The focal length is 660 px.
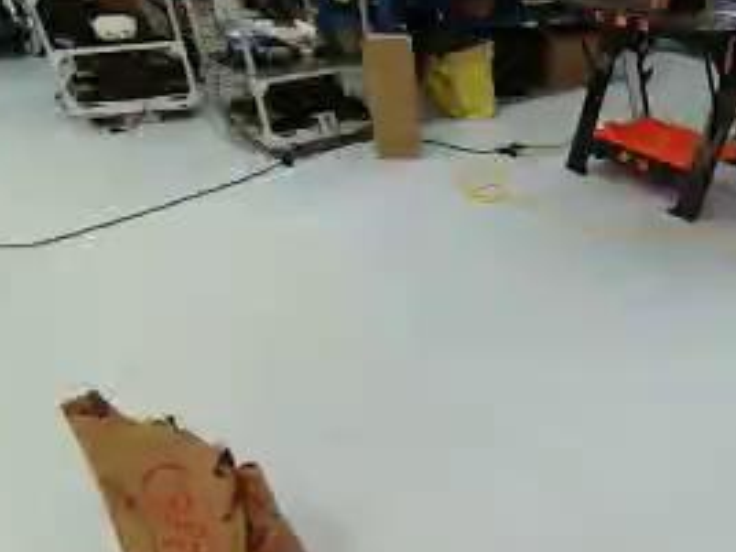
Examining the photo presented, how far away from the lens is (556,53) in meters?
3.713

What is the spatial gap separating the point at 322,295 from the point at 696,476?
1.218 metres

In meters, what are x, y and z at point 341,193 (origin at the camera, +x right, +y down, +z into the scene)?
(-0.074, -0.301, 2.749)

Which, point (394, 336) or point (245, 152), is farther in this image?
point (245, 152)

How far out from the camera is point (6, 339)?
6.826 feet

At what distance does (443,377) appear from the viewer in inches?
63.79

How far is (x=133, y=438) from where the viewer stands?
1.096 meters

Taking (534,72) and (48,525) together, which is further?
(534,72)

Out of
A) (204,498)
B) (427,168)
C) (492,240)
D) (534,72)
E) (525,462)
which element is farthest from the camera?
(534,72)

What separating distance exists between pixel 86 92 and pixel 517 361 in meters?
2.915

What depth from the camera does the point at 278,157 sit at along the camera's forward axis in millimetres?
3163

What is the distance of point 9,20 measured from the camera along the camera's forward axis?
5.295 meters

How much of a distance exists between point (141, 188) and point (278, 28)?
0.927 metres

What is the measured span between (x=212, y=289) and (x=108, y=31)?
72.13 inches

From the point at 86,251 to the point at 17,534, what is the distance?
127.4cm

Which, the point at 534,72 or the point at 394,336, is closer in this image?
the point at 394,336

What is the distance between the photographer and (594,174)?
8.696 ft

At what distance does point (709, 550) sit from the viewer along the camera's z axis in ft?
3.369

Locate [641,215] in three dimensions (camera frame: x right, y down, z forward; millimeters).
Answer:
(952, -241, 2273)

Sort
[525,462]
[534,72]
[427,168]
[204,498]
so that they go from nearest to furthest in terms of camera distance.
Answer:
1. [204,498]
2. [525,462]
3. [427,168]
4. [534,72]

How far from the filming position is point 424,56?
10.925ft

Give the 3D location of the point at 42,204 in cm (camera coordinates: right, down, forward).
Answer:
(-114.2, -22.4, 294.7)

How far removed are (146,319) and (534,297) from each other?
1.074 metres
